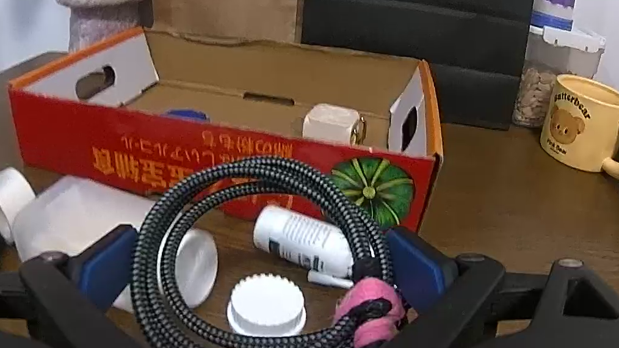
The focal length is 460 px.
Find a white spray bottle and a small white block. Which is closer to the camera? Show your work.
White spray bottle: pixel (301, 237), depth: about 25.8 cm
Small white block: pixel (332, 124), depth: about 38.7 cm
Depths: 25.8 < 38.7
Closer: white spray bottle
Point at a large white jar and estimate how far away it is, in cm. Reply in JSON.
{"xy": [78, 216], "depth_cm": 23.6}
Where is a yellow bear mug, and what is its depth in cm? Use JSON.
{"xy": [586, 128], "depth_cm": 37.4}
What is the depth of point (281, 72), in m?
0.502
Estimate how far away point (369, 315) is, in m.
0.114
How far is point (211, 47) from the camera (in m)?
0.514
